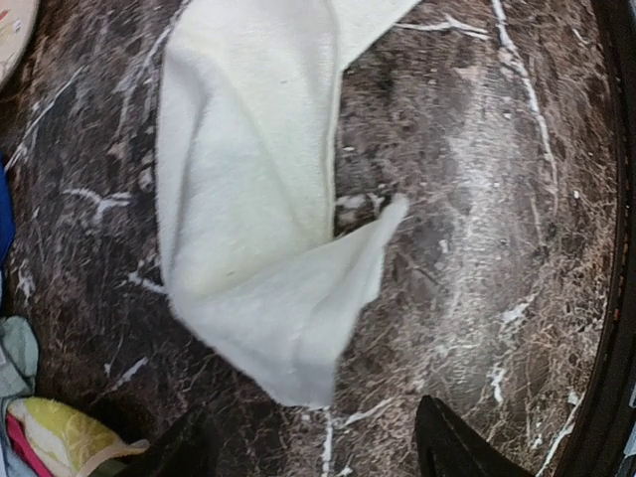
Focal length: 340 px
Distance from the claw tips to the yellow towel seen at <70, 441> is estimated at 209 mm.
